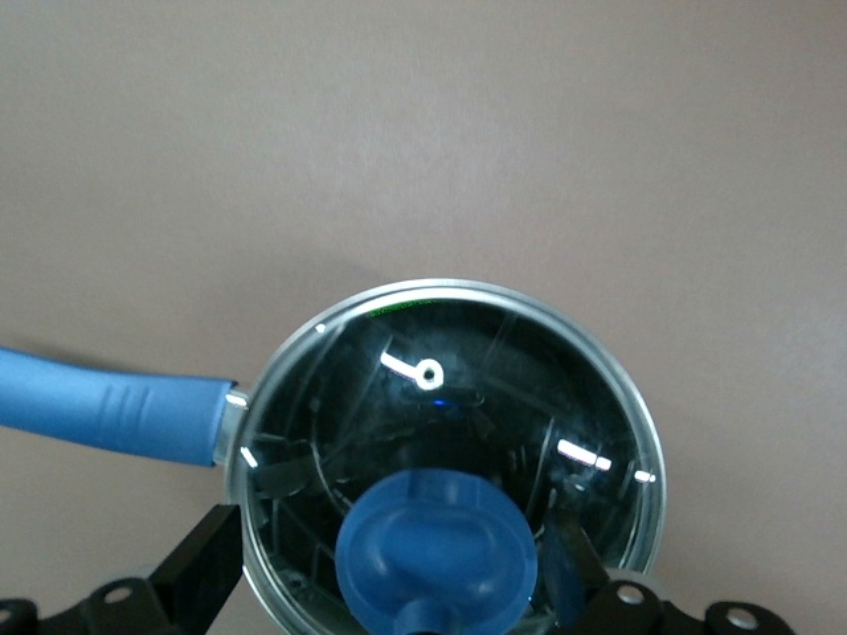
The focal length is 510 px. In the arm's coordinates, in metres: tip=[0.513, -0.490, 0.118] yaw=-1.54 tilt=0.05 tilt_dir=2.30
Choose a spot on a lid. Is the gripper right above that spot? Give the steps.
Lid: at (459, 376)
Spot straight below the gripper: (395, 517)
Error right in the image ~ 0.022 m
Error up in the image ~ 0.036 m
Image right, in the arm's axes = (cos(yaw), sin(yaw)) = (cos(-1.54), sin(-1.54)) = (0.031, -1.000)
Image up, in the arm's axes = (-sin(yaw), cos(yaw)) = (1.000, 0.031)
Move = error right * image right + error up * image up = 0.022 * (0.031, -1.000) + 0.036 * (1.000, 0.031) = (0.037, -0.021) m
Target = tip + move = (0.513, -0.490) + (0.037, -0.021) = (0.550, -0.511) m
Distance to move = sqrt(0.037**2 + (-0.021)**2) = 0.043 m
Lined up (within 0.02 m)? 0.043 >= 0.02, so no
